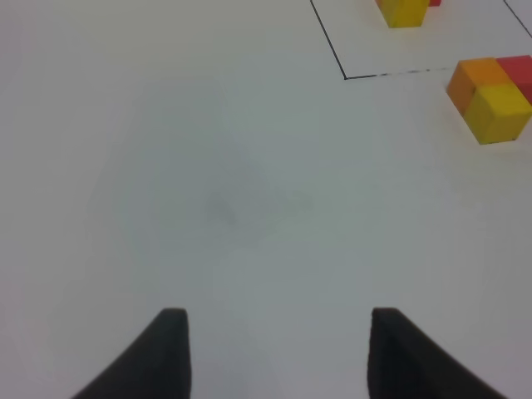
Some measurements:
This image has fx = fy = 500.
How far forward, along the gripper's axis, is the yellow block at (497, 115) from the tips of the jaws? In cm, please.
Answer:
Close to 36.2 cm.
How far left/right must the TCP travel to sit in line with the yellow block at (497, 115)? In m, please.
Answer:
It's 0.209 m right.
